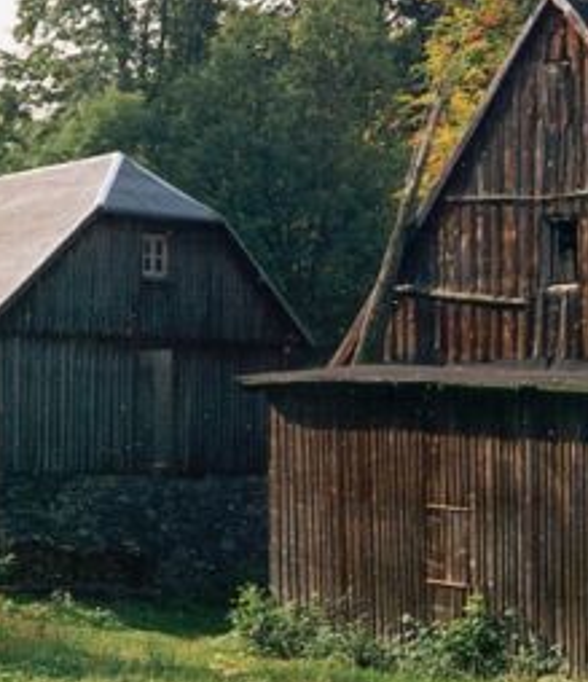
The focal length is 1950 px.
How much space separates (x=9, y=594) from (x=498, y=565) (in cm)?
990

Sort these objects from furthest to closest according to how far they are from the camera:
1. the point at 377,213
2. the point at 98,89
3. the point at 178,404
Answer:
the point at 98,89 → the point at 377,213 → the point at 178,404

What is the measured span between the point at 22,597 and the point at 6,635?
7.63 meters

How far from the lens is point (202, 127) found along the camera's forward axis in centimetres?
4143

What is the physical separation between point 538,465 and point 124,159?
13.5 meters

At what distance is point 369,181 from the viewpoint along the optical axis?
134 ft

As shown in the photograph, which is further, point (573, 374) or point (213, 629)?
point (213, 629)

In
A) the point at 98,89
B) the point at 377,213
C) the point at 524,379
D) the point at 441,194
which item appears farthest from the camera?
the point at 98,89

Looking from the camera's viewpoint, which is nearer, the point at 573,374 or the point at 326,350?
the point at 573,374

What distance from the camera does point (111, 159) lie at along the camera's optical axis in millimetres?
32185

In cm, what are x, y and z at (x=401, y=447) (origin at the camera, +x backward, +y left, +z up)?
(-2265, -125, -123)

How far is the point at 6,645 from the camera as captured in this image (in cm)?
2022

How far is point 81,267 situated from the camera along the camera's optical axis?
3036 cm

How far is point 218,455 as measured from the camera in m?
31.8

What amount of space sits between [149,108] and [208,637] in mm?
20798

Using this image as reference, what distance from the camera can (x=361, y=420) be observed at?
2328cm

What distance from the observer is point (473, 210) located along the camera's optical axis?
24846mm

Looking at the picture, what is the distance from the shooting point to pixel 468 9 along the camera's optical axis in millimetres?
40462

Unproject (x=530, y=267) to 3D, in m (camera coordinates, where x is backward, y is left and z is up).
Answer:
(-23.95, -2.89, 0.90)

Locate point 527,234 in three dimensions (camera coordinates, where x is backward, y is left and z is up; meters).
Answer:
(-24.00, -2.86, 1.30)

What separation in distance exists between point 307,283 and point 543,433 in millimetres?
20320

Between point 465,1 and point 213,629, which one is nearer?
point 213,629

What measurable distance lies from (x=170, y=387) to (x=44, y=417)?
7.98 feet
